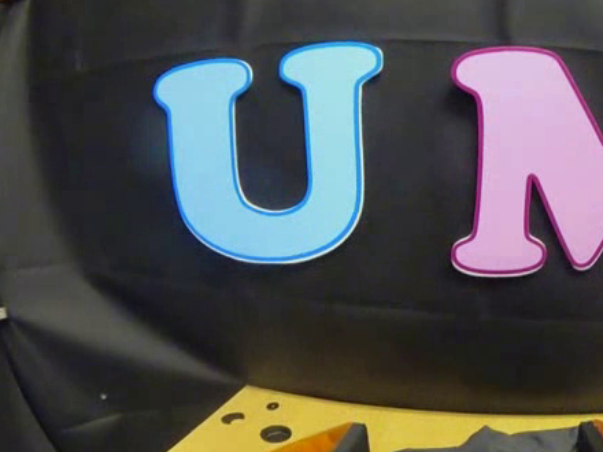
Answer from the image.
Q1. Which is nearer to us in this shot, the surface at [322, 40] or the surface at [399, 441]?
A1. The surface at [322, 40].

Q2. Which is nearer to us in this shot, the surface at [222, 308] or the surface at [509, 37]?
A2. The surface at [509, 37].

Q3. Which is nearer to us in this shot, the surface at [298, 121] or the surface at [321, 374]?
A3. The surface at [298, 121].

Q4. How far does the surface at [454, 275] lie from the point of view of this shot, in meters?
A4. That's 0.522 m.

Q5. Checking: how far is the surface at [321, 374] from the surface at [222, 308], in meters?
A5. Approximately 0.200 m.

Q6. Distance, the surface at [298, 121] to the surface at [454, 275], in meters?
A6. approx 0.298 m

